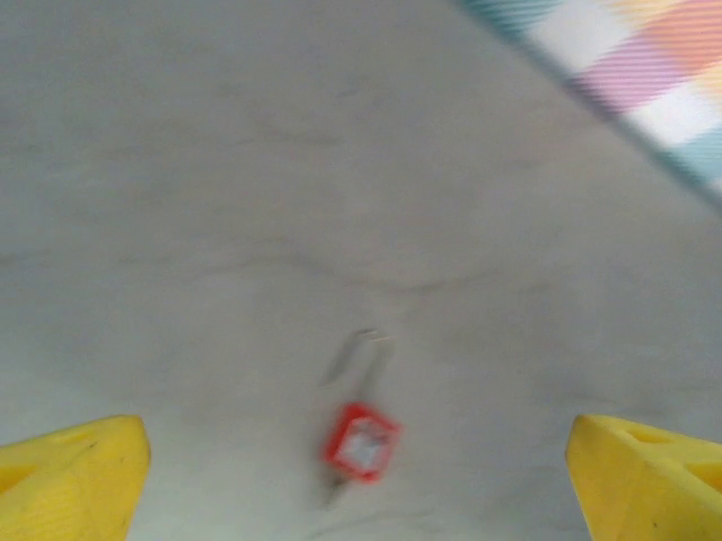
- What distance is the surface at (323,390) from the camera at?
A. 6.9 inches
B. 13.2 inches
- B
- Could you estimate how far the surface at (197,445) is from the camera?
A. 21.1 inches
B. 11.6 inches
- B
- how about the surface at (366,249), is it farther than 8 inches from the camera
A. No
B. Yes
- B
